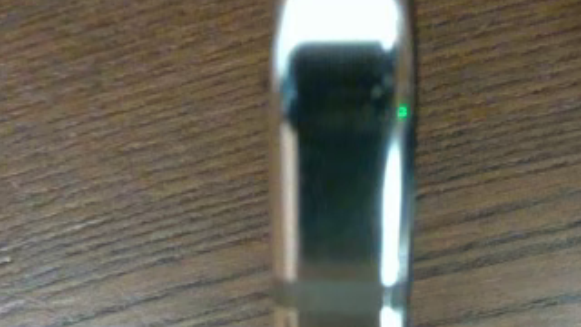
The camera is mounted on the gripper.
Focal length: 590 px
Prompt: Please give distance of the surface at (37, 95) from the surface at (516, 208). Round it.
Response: 3 inches

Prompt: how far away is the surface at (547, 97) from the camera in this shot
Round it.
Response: 4 inches

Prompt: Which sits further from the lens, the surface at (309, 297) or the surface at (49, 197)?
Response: the surface at (49, 197)

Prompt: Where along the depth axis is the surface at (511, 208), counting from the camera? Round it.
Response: 4 inches

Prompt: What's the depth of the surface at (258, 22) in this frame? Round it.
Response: 4 inches

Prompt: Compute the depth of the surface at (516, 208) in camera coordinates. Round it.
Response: 4 inches

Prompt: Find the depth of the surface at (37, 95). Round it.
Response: 4 inches

